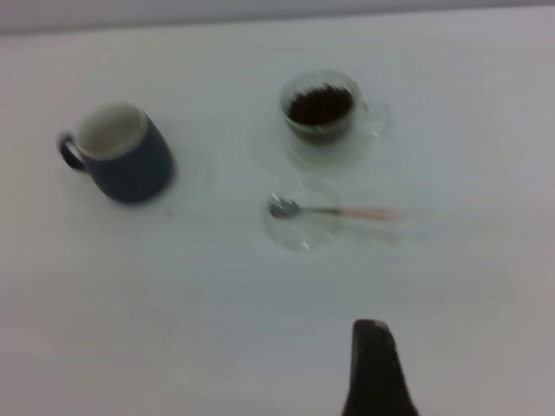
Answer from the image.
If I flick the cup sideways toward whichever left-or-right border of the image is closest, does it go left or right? left
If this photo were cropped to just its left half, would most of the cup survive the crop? yes
